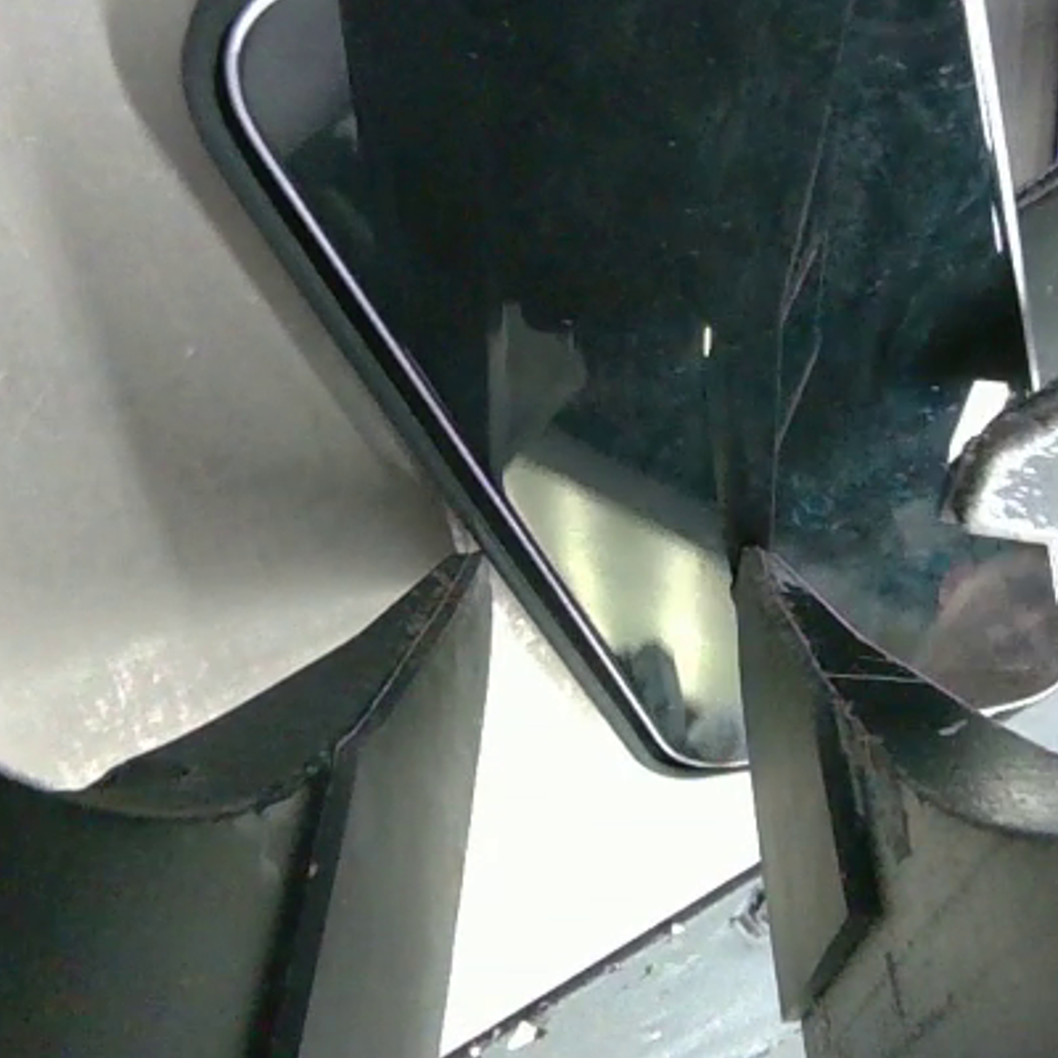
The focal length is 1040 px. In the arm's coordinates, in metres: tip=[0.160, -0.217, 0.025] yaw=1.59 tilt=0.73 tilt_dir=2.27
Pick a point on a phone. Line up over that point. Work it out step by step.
Phone: at (604, 115)
Going straight down, the gripper lands at: (609, 579)
Offset right in the picture ≈ -0.004 m
Offset up in the picture ≈ 0.065 m
Picture right, in the arm's axes = (cos(yaw), sin(yaw)) = (cos(1.59), sin(1.59)) = (-0.019, 1.000)
Picture up, in the arm's axes = (-sin(yaw), cos(yaw)) = (-1.000, -0.019)
Move = offset right × picture right + offset up × picture up = -0.004 × (-0.019, 1.000) + 0.065 × (-1.000, -0.019) = (-0.065, -0.005) m
Target = tip + move = (0.160, -0.217) + (-0.065, -0.005) = (0.095, -0.222) m
Distance to move = √((-0.065)² + (-0.005)²) = 0.065 m
Lined up before moving (within 0.02 m)? 0.065 ≥ 0.02, so no
